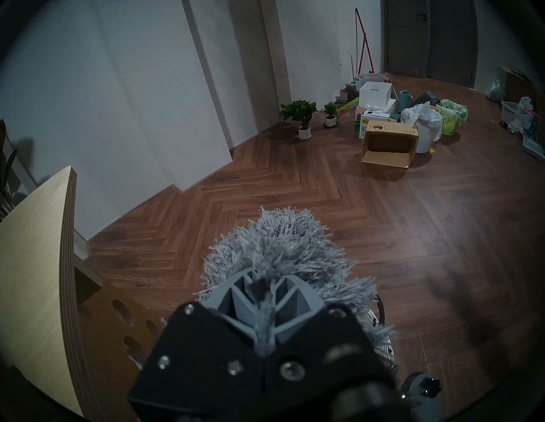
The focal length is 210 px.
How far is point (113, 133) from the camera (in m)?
1.230
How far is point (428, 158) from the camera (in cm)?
129.5
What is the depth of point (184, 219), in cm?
130.8
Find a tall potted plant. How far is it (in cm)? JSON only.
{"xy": [330, 107], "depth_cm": 176.0}
